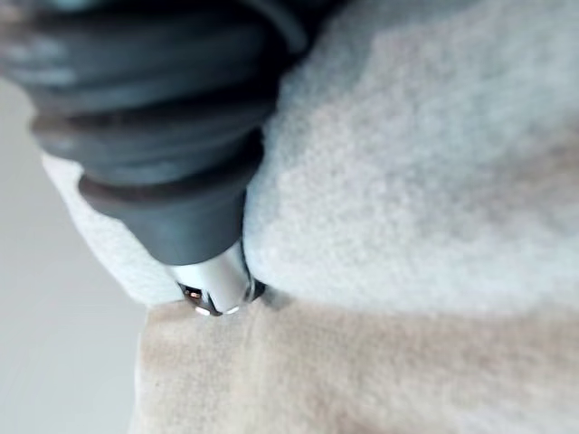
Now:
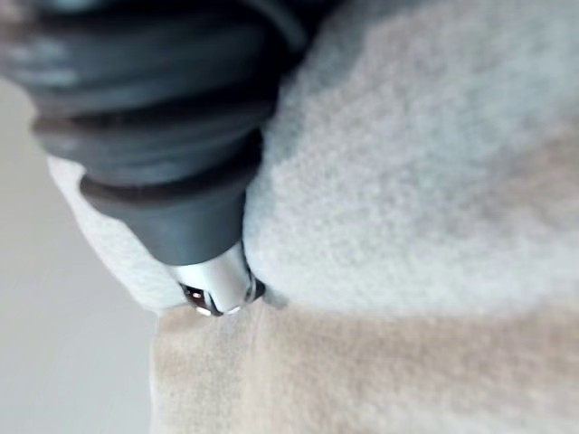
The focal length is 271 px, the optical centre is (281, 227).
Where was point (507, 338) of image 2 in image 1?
moved
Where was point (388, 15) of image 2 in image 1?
moved
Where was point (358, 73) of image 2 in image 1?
moved
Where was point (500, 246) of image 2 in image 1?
moved
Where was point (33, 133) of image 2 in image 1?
on the gripper
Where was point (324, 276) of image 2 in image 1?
moved
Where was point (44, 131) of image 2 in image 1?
on the gripper
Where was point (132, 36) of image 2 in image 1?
on the gripper
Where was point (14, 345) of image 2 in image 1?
out of view
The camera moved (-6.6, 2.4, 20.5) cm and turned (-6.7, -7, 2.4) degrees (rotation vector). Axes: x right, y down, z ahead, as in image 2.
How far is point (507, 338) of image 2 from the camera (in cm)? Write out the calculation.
In image 1: it moved, so can't triangulate
Depth ≈ 4.7 cm
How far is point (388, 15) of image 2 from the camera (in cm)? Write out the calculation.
In image 1: it moved, so can't triangulate
Depth ≈ 4.3 cm
